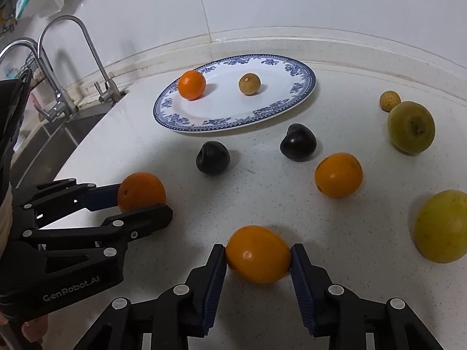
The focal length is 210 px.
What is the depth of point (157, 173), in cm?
18.7
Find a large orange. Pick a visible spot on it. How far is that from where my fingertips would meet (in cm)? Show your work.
Where the fingertips would meet: at (259, 250), depth ≈ 12.9 cm
Large orange: at (257, 253), depth ≈ 10.4 cm
Forward = object depth - fingertip depth = 10.4 - 12.9 = -2.5 cm
Right of the fingertips ≈ -0.1 cm
Down from the fingertips ≈ -0.6 cm
Straight-line distance = √(forward² + right² + down²) = √((-2.5)² + (-0.1)² + (-0.6)²) = 2.6 cm
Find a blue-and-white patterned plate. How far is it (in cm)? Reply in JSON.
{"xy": [288, 81], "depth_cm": 24.6}
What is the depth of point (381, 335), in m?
0.06
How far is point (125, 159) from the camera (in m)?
0.21
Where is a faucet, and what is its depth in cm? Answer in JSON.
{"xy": [111, 94], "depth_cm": 33.8}
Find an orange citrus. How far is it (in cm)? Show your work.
Location: (338, 175)
Edge pixels: (330, 155), (346, 195)
Span in the image = √((346 - 330)² + (195 - 155)²) = 43 px
Real span ≈ 2.9 cm
Distance = focal length · real span / span in the image = 210 · 2.9 / 43 = 14.2 cm
